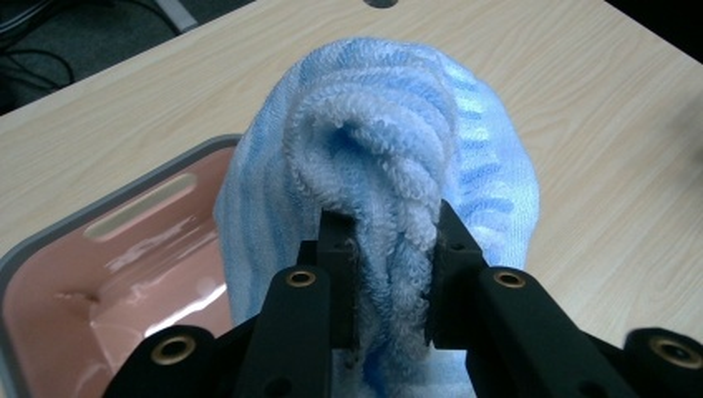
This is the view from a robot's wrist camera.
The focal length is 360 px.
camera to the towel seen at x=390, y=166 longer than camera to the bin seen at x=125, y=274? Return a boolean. False
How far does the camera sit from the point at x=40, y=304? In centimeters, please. 23.7 centimeters.
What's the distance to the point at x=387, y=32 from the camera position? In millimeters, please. 445 millimeters.
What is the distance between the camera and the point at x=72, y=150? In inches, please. 13.8 inches.
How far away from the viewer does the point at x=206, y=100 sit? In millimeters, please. 384 millimeters.
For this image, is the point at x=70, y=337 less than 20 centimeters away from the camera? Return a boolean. False
